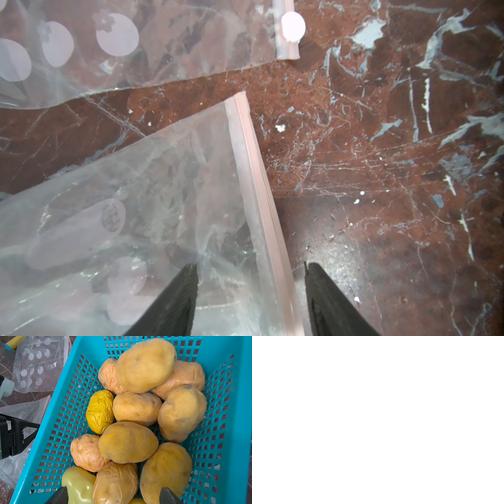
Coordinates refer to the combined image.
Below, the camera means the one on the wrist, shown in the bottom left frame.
Operator: Hey, is the potatoes at column 127, row 441 within 4cm of your fingertips right now?
Robot: No.
Operator: How far forward of the tool tip is the teal basket at column 239, row 404, along the tool axis?
Robot: Roughly 5.8cm.
Operator: In which lateral direction, left or right, does the teal basket at column 239, row 404 sit relative to the gripper?
Robot: Right.
Operator: In the camera on the hand, the teal basket at column 239, row 404 is how much up or down from the gripper center line?
Robot: Up by 4.5cm.
